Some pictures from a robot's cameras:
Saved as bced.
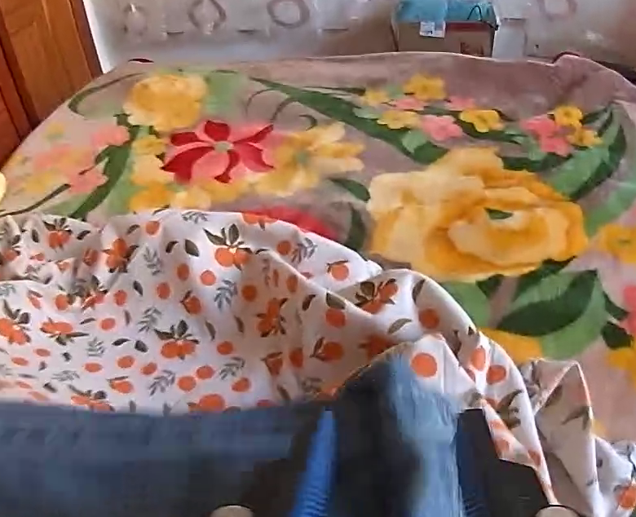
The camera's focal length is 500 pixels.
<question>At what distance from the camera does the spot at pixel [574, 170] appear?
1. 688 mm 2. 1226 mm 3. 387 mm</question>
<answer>1.</answer>
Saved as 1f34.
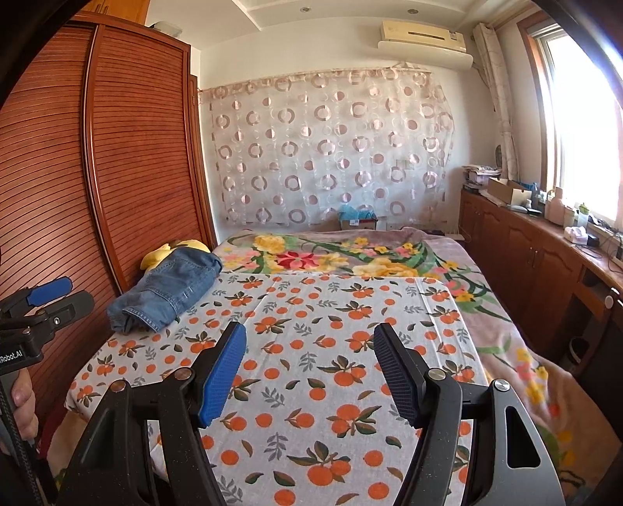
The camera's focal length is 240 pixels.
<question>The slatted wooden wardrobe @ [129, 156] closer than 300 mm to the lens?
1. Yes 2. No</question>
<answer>2.</answer>
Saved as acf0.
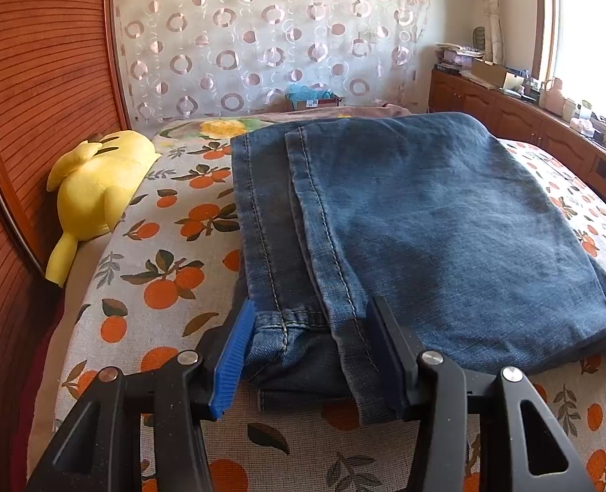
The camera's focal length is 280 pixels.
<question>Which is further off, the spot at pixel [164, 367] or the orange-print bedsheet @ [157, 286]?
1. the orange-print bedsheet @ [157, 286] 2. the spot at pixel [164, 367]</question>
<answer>1.</answer>
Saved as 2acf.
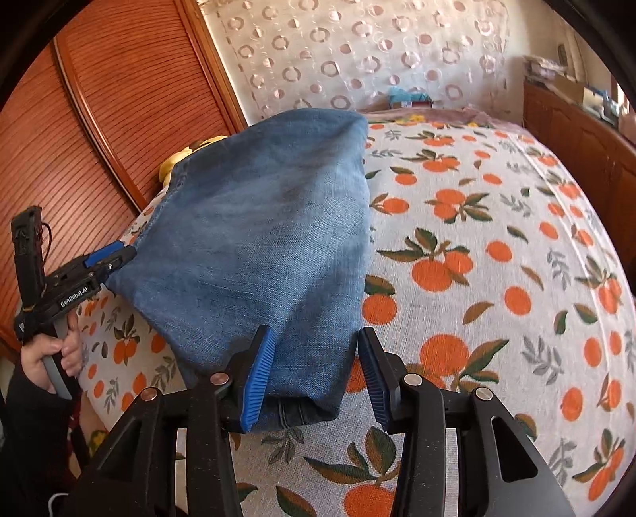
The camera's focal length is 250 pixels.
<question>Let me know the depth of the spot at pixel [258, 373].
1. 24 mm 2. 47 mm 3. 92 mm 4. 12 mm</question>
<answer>3.</answer>
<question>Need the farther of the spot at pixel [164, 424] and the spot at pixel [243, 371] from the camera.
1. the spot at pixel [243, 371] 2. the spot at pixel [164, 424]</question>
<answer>1.</answer>
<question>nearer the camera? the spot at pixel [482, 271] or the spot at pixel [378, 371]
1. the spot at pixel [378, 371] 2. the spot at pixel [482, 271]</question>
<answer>1.</answer>
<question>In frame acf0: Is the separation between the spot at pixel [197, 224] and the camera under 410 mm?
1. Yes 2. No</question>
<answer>1.</answer>
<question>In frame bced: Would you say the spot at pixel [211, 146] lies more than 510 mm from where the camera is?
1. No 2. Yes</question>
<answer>2.</answer>
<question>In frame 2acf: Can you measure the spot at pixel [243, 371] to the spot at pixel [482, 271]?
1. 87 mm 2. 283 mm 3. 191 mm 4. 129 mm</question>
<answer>3.</answer>
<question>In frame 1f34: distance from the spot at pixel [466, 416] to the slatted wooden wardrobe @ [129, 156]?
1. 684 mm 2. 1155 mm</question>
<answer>2.</answer>
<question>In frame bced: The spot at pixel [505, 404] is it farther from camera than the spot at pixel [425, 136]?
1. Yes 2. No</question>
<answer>2.</answer>
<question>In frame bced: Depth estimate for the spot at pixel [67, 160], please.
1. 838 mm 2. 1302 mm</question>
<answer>1.</answer>
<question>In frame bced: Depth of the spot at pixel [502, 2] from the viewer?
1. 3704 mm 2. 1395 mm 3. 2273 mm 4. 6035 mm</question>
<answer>2.</answer>
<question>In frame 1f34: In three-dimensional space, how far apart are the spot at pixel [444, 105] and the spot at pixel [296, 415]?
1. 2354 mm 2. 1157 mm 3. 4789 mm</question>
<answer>1.</answer>
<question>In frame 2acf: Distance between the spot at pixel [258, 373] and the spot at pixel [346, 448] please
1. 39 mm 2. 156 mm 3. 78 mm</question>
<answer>3.</answer>
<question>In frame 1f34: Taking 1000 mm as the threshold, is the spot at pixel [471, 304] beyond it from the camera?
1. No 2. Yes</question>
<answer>1.</answer>
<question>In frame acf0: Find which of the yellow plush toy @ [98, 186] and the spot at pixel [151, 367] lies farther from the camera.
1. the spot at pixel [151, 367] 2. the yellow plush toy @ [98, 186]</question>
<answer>2.</answer>
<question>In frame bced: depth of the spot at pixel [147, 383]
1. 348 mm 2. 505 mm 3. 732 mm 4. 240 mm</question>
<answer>2.</answer>
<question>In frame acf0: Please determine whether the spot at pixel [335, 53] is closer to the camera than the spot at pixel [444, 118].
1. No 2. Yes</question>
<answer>1.</answer>
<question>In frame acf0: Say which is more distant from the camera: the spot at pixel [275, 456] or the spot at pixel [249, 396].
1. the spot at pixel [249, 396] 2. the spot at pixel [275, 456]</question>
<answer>1.</answer>
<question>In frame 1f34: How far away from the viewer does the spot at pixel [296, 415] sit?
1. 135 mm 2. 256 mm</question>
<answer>2.</answer>
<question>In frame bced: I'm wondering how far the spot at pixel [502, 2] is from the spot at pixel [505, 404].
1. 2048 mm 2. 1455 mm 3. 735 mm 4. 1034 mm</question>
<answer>2.</answer>
